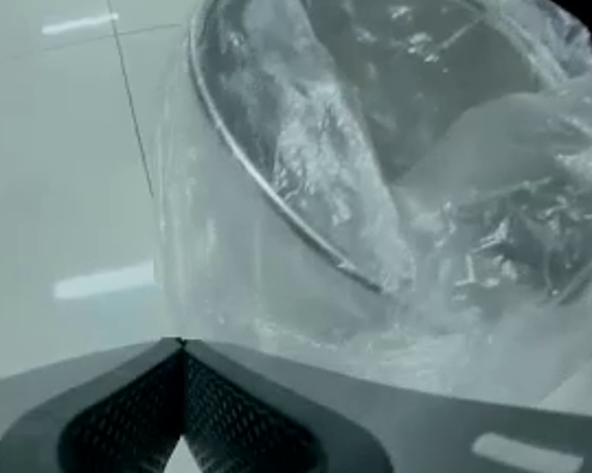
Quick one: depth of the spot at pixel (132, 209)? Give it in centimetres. 37.7cm
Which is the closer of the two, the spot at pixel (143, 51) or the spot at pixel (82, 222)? the spot at pixel (82, 222)
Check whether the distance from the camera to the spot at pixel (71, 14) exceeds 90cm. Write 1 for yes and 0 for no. 0
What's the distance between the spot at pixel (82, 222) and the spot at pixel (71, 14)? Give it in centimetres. 47.7cm
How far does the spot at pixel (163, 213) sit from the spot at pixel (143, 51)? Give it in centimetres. 32.2cm
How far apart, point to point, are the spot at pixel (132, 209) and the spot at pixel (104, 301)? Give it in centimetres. 12.1cm
